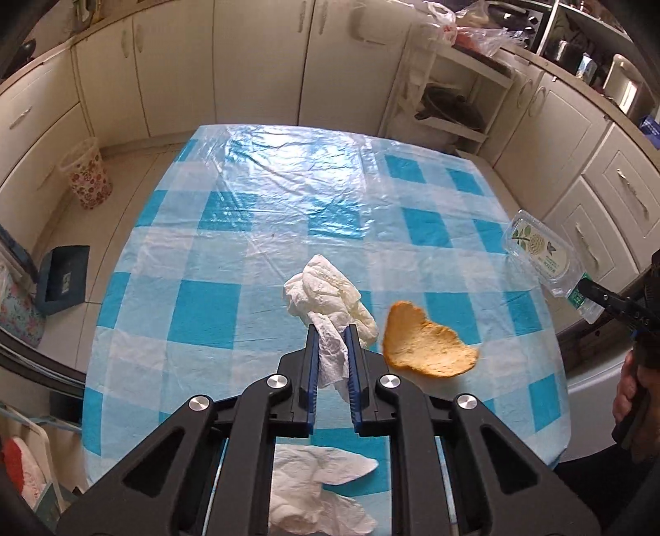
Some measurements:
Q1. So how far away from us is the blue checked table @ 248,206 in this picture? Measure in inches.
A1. Close to 9.7in.

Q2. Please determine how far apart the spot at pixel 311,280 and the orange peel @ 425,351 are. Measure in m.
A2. Best guess: 0.117m.

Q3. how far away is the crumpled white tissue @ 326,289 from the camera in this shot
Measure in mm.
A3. It's about 141mm away.

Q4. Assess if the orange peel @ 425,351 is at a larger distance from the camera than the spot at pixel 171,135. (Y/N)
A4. N

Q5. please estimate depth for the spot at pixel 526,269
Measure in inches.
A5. Roughly 10.5in.

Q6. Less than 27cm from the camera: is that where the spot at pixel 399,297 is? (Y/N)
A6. Y

